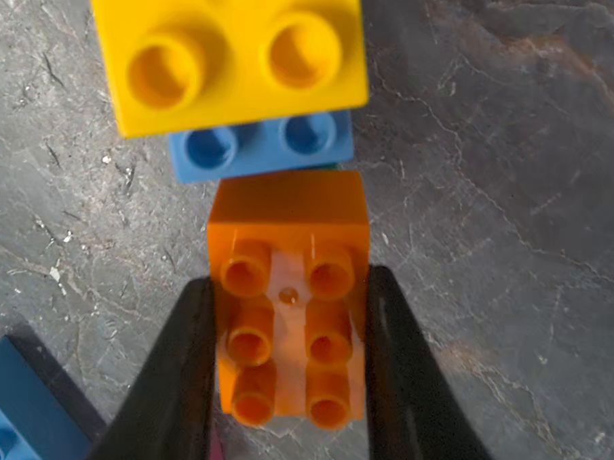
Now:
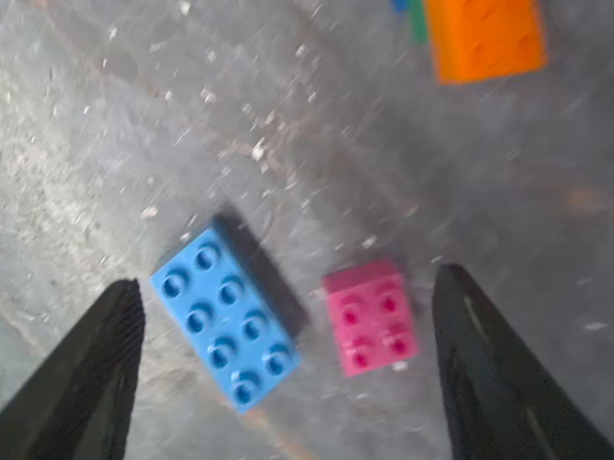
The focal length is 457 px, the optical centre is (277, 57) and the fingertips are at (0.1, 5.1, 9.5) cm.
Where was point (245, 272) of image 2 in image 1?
[17, 424]
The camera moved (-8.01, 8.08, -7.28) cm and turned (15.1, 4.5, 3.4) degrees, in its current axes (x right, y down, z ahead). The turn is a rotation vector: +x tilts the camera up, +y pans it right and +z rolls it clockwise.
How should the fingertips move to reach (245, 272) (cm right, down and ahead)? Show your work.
In image 1: (17, 424)
Lens distortion: small
Without the rotation = (17, 424) rotated by (-15.1, -4.5, -3.4) degrees = (-98, 745)
Disparity in y = 745 - 272 = 473 px
Pixels from centre = 745 - 57 = 688 px
Depth = (focal length * move down - pixels from centre * move ahead) / disparity = (457 * 8.08 - 688 * (-7.28)) / 473 = (3692.56 - (-5008.64)) / 473 = 8701.2 / 473 = 18.4 cm
Right of the camera ≈ -1.3 cm
Down from the camera ≈ 8.1 cm
From the fingertips = (right, down, depth) - fingertips = (-1.3, 8.1, 18.4) - (0.1, 5.1, 9.5) = (-1.4, 3.0, 8.9) cm
Between the fingers? no
